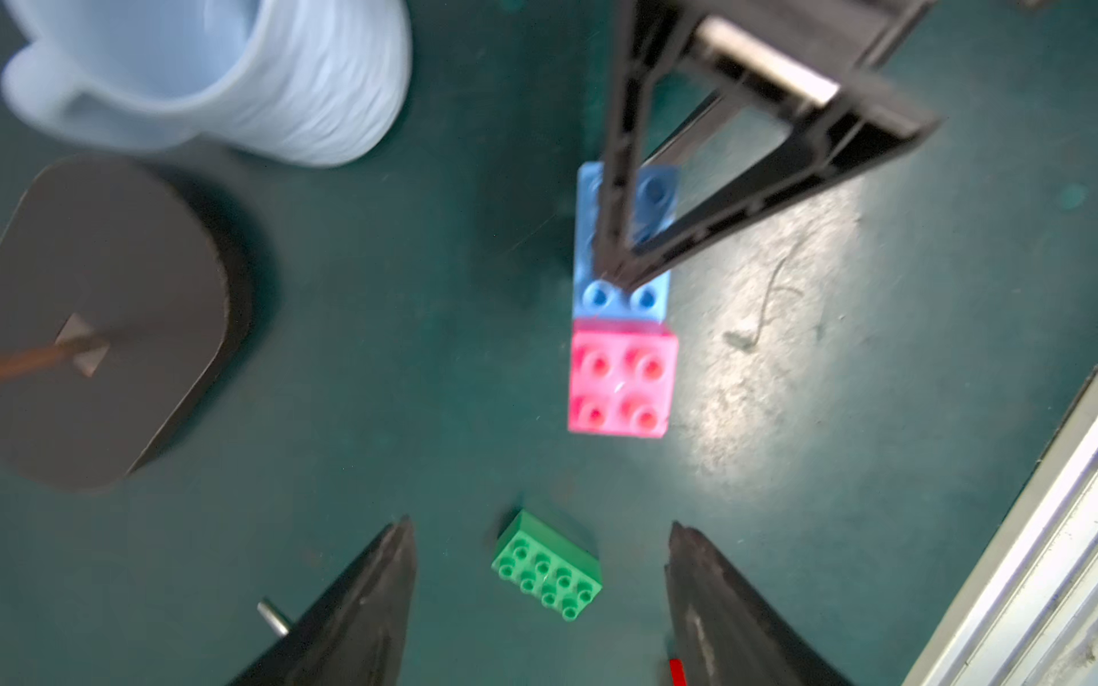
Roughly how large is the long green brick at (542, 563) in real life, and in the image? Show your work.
Actual span ≈ 6.8 cm
Edge pixels: (501, 536), (594, 598)
Span in the image = √((594 − 501)² + (598 − 536)²) = 112 px
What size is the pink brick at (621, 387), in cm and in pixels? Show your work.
Actual span ≈ 3.5 cm
Edge pixels: (618, 434), (627, 321)
Span in the image = √((627 − 618)² + (434 − 321)²) = 113 px
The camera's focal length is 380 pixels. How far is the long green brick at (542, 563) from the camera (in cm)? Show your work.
Distance from the camera = focal length × actual span / span in the image = 380 × 6.8 / 112 = 23.1 cm
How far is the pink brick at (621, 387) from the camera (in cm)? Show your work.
Distance from the camera = focal length × actual span / span in the image = 380 × 3.5 / 113 = 11.8 cm
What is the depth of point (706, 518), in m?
0.242
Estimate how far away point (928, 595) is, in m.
0.248
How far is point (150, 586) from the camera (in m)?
0.286
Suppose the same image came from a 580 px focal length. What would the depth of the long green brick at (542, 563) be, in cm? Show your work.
Distance from the camera = focal length × actual span / span in the image = 580 × 6.8 / 112 = 35.2 cm
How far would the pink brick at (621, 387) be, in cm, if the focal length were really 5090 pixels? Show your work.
Distance from the camera = focal length × actual span / span in the image = 5090 × 3.5 / 113 = 157.7 cm
